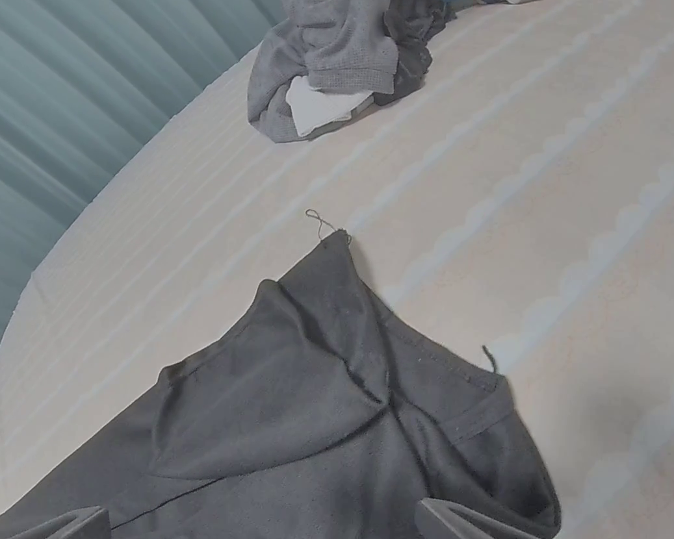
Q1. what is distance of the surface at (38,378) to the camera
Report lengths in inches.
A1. approx. 17.0 inches

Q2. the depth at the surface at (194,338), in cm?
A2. approx. 27.8 centimeters

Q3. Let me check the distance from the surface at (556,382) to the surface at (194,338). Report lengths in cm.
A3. approx. 26.8 centimeters

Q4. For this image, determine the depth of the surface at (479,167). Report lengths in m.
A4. approx. 0.251 meters

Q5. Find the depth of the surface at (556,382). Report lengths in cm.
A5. approx. 14.4 centimeters

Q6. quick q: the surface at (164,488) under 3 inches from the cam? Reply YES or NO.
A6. NO

